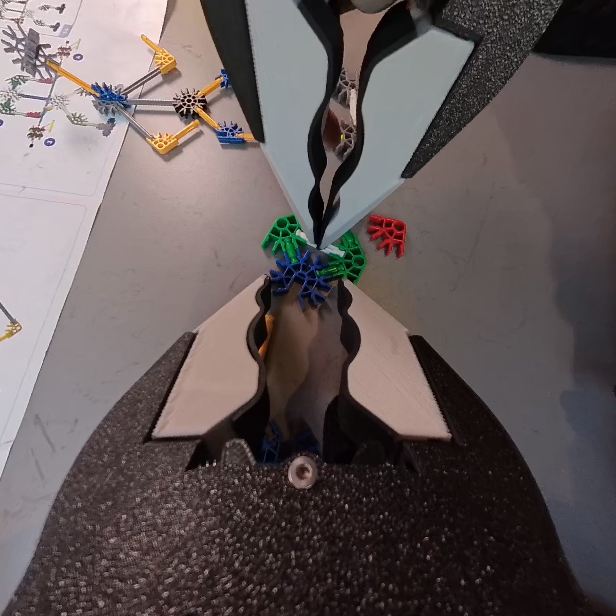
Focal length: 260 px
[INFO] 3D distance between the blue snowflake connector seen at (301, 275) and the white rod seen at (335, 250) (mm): 27
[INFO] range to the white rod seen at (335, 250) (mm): 163
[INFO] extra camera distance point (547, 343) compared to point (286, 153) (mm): 55
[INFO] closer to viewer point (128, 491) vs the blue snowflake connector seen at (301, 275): point (128, 491)
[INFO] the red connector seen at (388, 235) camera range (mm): 166
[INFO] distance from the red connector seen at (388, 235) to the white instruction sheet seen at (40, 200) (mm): 221
